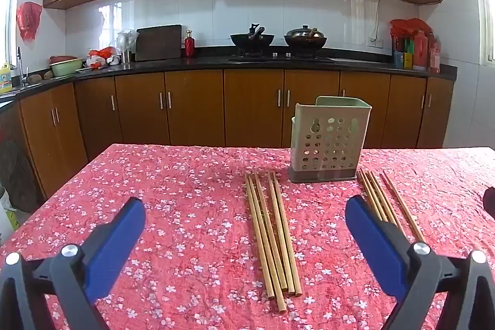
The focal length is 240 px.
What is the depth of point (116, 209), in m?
0.329
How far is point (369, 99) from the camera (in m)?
1.532
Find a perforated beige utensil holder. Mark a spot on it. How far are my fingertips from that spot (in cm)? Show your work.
Where the fingertips would meet: pixel (246, 195), depth ≈ 13.1 cm
Perforated beige utensil holder: pixel (329, 130), depth ≈ 38.6 cm
Ahead = object depth − fingertip depth = 38.6 − 13.1 = 25.5 cm
Right of the fingertips ≈ 13.8 cm
Down from the fingertips ≈ -3.9 cm
Distance = √(ahead² + right² + down²) = √(25.5² + 13.8² + (-3.9)²) = 29.3 cm
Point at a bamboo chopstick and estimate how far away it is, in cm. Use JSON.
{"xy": [279, 195], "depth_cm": 37.7}
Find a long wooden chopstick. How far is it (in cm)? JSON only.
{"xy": [281, 303], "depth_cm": 19.2}
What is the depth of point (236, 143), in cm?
163.0
